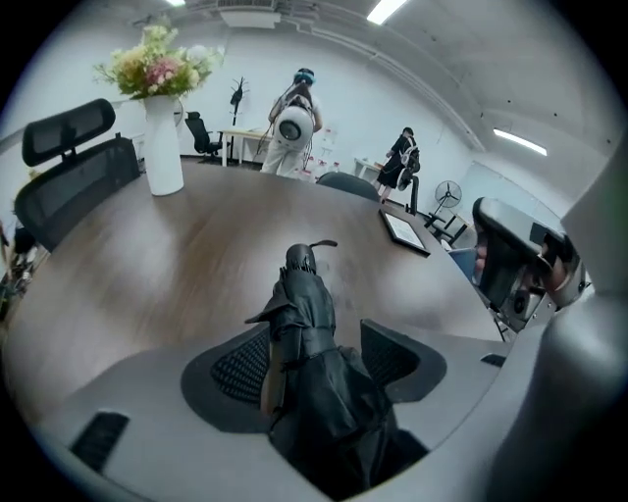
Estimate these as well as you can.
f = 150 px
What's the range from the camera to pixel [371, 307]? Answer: 21.6 cm
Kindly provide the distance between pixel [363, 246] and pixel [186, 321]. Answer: 33.9 cm
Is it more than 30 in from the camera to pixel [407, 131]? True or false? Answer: true
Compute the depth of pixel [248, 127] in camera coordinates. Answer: 213.1 cm
